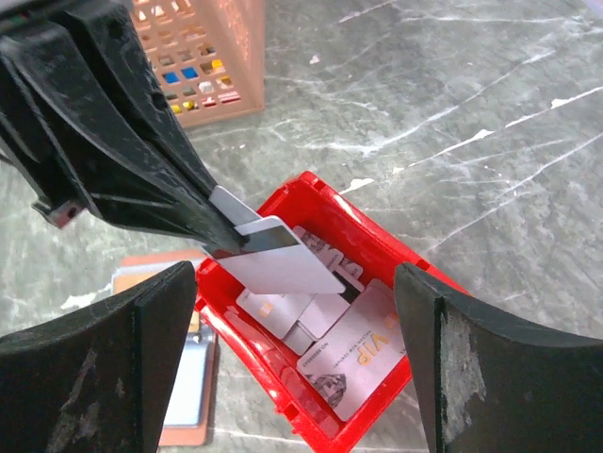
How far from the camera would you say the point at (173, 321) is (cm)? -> Maybe 11.7 centimetres.
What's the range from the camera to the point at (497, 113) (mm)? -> The point at (497, 113) sits about 343 millimetres away.
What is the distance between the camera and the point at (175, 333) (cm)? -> The camera is 11.8 centimetres from the point at (175, 333).
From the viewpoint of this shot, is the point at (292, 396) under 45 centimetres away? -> yes
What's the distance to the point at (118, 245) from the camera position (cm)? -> Somewhere near 37.8 centimetres.
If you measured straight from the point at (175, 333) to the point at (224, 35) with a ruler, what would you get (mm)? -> I'd say 298 millimetres.
